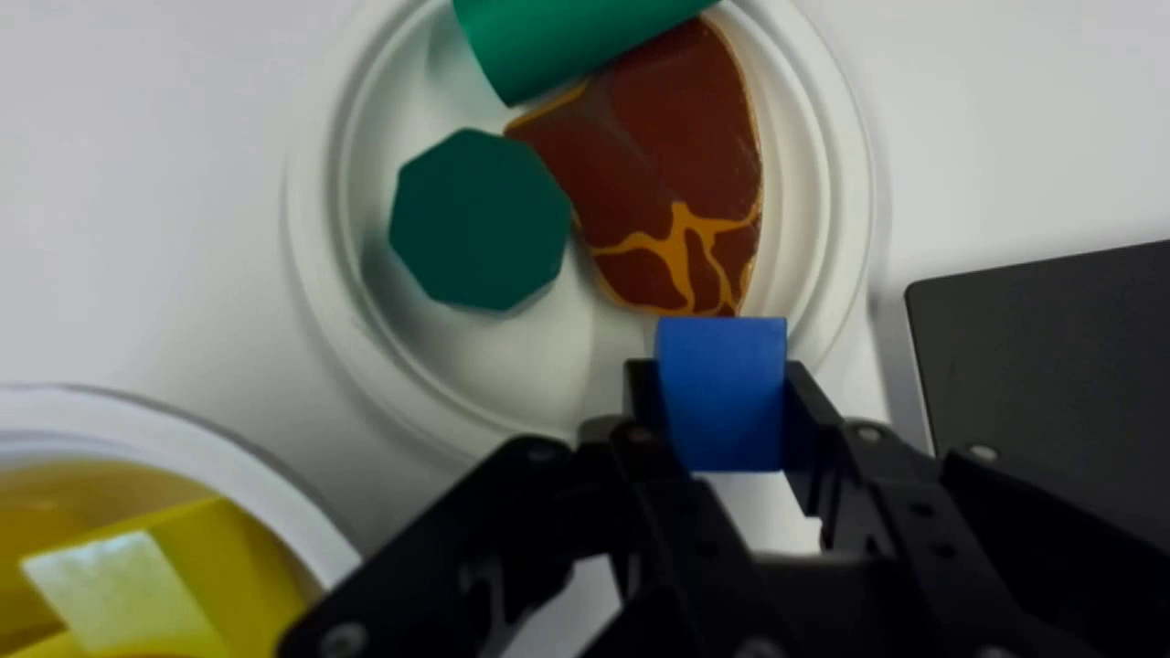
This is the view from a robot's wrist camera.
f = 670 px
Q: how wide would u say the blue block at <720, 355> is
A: I'd say 3 centimetres.
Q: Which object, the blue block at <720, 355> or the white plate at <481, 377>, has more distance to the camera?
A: The white plate is deeper.
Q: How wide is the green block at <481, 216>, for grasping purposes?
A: Best guess: 4 centimetres.
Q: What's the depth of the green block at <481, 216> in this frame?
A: It's about 15 centimetres away.
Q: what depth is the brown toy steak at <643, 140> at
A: Maybe 17 centimetres.
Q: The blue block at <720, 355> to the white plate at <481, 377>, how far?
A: ~6 centimetres
